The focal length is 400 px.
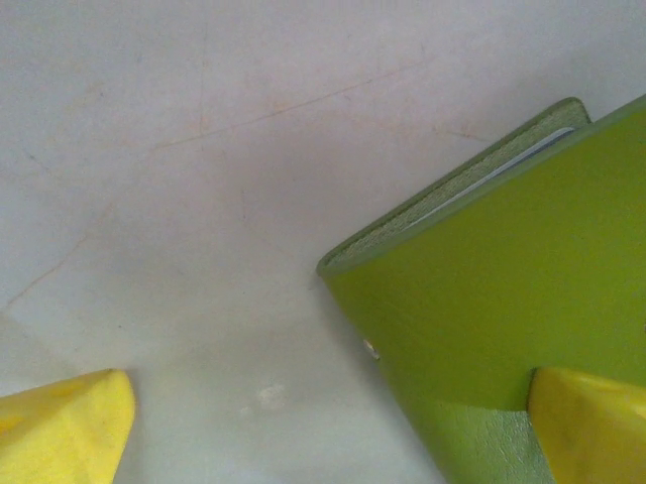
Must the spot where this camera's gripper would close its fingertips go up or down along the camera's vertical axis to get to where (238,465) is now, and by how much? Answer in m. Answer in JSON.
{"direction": "down", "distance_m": 0.024}

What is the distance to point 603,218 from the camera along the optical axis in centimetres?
8.3

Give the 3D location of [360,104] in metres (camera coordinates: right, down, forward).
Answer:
(0.009, -0.031, 0.091)

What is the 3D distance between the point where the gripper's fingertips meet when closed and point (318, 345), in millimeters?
11

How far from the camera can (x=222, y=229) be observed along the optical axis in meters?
0.092

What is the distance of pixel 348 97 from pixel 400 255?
38 mm

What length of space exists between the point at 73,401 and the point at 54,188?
4.6 centimetres

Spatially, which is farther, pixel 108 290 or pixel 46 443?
pixel 108 290

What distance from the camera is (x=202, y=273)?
9.4 cm

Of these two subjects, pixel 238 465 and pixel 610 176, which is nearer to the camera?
pixel 610 176

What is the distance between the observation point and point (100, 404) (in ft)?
0.270

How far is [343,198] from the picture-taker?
0.308ft

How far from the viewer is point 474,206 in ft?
0.263

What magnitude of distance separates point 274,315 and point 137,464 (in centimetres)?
5.3

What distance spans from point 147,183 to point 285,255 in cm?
3.5

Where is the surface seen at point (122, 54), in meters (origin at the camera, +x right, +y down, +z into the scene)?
(-0.043, -0.040, 0.084)

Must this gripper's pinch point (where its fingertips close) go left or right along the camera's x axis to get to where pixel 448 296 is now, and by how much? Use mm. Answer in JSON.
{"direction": "right", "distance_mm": 25}

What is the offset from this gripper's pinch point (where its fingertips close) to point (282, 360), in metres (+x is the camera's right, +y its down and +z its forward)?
(-0.012, -0.005, 0.006)

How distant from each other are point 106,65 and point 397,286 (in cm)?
7.7

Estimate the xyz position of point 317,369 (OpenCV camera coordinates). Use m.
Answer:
(-0.002, 0.033, 0.101)

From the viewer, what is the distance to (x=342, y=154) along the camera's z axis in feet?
0.302

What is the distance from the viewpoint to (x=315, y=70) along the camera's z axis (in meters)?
0.088

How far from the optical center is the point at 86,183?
87 mm

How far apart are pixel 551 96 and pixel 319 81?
0.056m
